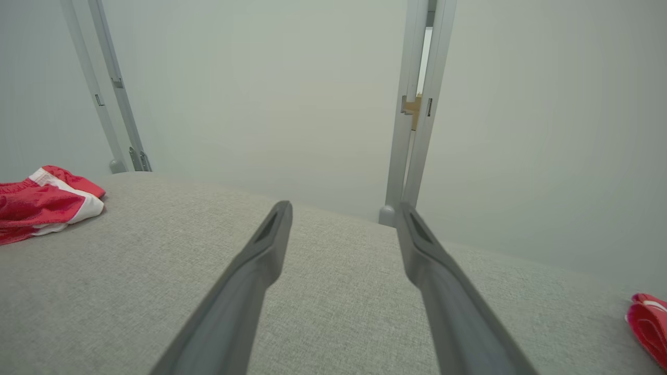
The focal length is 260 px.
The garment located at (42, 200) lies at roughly 11.9 inches from the camera.
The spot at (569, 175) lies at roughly 18.0 inches from the camera.
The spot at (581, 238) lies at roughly 19.2 inches from the camera.
